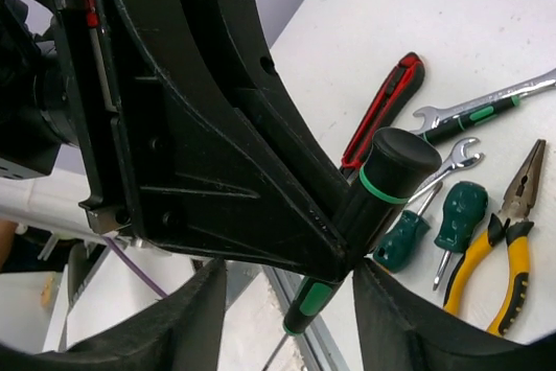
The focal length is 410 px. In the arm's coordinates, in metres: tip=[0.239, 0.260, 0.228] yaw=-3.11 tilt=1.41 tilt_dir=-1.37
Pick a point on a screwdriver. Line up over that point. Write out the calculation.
Screwdriver: at (466, 204)
Going straight down, the gripper lands at: (288, 267)
Offset right in the picture: about -0.005 m, ignoring height (the point only appears right of the landing spot because of the viewpoint)
Offset up in the picture: about 0.106 m
Picture right, in the arm's axes = (cos(yaw), sin(yaw)) = (cos(-3.11), sin(-3.11)) = (-1.000, -0.032)
Picture up, in the arm's axes = (-sin(yaw), cos(yaw)) = (0.032, -1.000)
Move = offset right * picture right + offset up * picture up = -0.005 * (-1.000, -0.032) + 0.106 * (0.032, -1.000) = (0.008, -0.106) m
Goal = tip + move = (0.239, 0.260) + (0.008, -0.106) = (0.247, 0.154) m
Distance to move = sqrt(0.008^2 + (-0.106)^2) = 0.106 m
Already lined up (within 0.02 m)? 0.106 >= 0.02, so no
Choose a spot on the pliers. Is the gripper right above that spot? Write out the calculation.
Pliers: at (510, 225)
Going straight down, the gripper lands at: (288, 267)
Offset right in the picture: about 0.019 m
Offset up in the picture: about 0.085 m
Picture right, in the arm's axes = (cos(yaw), sin(yaw)) = (cos(-3.11), sin(-3.11)) = (-1.000, -0.032)
Picture up, in the arm's axes = (-sin(yaw), cos(yaw)) = (0.032, -1.000)
Move = offset right * picture right + offset up * picture up = 0.019 * (-1.000, -0.032) + 0.085 * (0.032, -1.000) = (-0.016, -0.086) m
Goal = tip + move = (0.239, 0.260) + (-0.016, -0.086) = (0.223, 0.174) m
Distance to move = sqrt((-0.016)^2 + (-0.086)^2) = 0.087 m
Lined up (within 0.02 m)? 0.087 >= 0.02, so no
